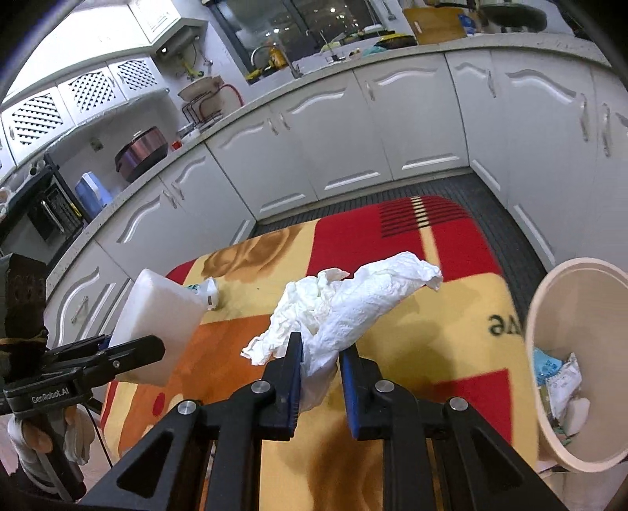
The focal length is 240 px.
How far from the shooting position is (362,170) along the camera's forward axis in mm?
1213

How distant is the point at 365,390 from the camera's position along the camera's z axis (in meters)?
0.078

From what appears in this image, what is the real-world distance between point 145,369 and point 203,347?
117 mm

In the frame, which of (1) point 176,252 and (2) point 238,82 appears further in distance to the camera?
(2) point 238,82

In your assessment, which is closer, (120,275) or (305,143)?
(120,275)

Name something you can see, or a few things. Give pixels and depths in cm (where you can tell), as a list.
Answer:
- block [157,318]: 13.7 cm
- beige bin [551,350]
- crumpled white paper towel [345,302]: 9.9 cm

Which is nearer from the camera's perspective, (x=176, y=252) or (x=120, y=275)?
(x=120, y=275)

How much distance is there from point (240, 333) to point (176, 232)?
927 millimetres

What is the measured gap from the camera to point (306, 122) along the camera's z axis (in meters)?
1.037

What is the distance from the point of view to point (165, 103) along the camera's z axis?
1.162 meters

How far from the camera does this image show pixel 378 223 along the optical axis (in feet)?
0.887

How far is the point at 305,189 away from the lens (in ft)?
4.445

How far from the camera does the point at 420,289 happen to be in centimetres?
18.8

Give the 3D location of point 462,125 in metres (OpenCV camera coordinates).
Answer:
(0.750, -0.786, 0.879)

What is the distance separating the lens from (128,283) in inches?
27.27

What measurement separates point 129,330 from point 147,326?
0.015m

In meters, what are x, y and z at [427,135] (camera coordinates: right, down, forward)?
(0.568, -0.734, 0.983)

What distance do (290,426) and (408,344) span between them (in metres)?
0.123
